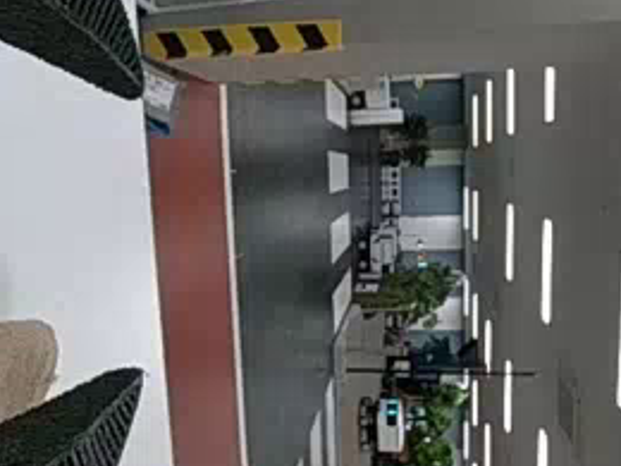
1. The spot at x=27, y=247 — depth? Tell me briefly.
I'd say 0.36 meters.
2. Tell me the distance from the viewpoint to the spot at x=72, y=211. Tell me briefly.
Estimated at 0.40 meters.
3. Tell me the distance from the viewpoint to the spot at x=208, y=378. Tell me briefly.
Estimated at 2.99 meters.
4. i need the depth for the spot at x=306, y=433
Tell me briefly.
5.08 meters, roughly.
